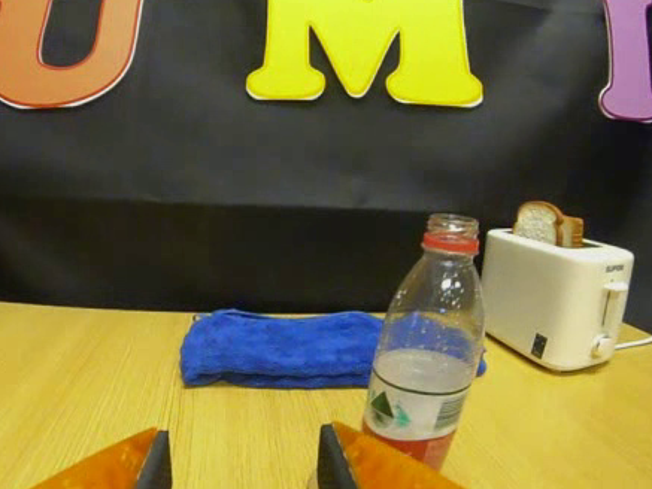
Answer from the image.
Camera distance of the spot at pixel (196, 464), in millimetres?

About 321 millimetres.

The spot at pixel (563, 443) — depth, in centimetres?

About 36.0 centimetres.

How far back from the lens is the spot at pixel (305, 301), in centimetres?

About 68.1 centimetres.

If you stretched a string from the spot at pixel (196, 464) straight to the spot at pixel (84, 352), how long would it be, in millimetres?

About 258 millimetres.

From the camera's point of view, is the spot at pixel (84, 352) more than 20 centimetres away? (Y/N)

Y.

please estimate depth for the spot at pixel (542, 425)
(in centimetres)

About 39.4 centimetres.

